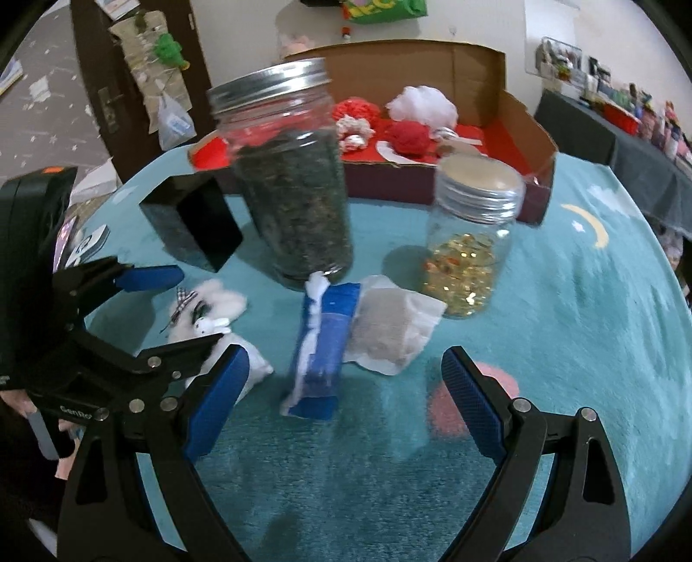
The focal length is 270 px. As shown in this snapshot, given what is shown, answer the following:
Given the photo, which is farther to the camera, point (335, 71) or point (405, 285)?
point (335, 71)

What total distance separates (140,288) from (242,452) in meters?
0.143

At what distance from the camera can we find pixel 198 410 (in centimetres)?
6.5

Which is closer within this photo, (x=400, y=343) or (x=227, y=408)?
(x=227, y=408)

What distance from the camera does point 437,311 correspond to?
12.7 centimetres

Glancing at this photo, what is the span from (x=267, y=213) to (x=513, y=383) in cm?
15.0

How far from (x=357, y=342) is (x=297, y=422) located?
0.164 feet

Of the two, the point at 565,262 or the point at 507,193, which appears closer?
the point at 507,193

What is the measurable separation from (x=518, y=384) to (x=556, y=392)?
2.5cm

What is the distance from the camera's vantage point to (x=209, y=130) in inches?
53.61

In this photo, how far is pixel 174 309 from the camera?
0.507 feet

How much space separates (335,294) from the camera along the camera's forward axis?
14.2 cm

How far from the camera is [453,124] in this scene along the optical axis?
0.284m

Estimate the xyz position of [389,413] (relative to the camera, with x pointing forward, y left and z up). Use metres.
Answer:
(0.110, -0.021, -0.063)

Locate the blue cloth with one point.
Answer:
[588,225]

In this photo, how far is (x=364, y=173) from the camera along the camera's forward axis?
19.6cm

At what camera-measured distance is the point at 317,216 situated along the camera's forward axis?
5.17 inches

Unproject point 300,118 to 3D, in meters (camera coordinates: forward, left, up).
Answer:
(0.095, 0.018, 0.065)
